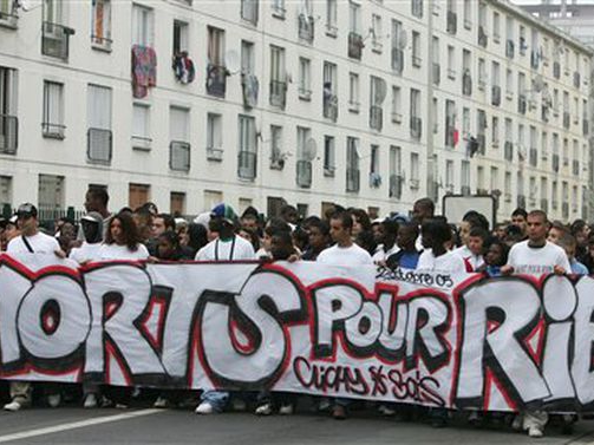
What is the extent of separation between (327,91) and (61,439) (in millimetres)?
39979

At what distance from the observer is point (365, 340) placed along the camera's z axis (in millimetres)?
12479

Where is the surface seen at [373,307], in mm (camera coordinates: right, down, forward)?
(676, 749, 12500)

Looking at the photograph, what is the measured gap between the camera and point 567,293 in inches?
463

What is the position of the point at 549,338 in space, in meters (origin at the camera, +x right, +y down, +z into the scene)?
(2.10, 0.96, 11.77)

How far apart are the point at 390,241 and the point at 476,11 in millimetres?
52533

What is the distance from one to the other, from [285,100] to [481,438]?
3648 centimetres

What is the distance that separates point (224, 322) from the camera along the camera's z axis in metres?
13.1

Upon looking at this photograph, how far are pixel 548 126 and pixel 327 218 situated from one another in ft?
210

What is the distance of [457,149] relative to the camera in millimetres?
62646

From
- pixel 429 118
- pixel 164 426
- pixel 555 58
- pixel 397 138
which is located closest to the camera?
pixel 164 426

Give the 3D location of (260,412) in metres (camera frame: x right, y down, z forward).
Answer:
(-0.33, 1.69, 12.67)

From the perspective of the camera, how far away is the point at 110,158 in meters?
38.6

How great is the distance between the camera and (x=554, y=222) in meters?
14.4

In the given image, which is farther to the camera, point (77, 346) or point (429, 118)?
point (429, 118)

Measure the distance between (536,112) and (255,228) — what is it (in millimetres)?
59774

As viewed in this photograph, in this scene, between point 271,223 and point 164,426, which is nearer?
point 164,426

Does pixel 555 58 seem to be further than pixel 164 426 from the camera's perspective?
Yes

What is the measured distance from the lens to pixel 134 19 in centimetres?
3973

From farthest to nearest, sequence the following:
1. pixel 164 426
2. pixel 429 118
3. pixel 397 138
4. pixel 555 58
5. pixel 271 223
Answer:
pixel 555 58 → pixel 397 138 → pixel 429 118 → pixel 271 223 → pixel 164 426

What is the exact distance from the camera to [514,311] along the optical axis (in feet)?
39.0

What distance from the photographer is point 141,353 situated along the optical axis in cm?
1321

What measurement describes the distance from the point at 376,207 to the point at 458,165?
31.5 ft
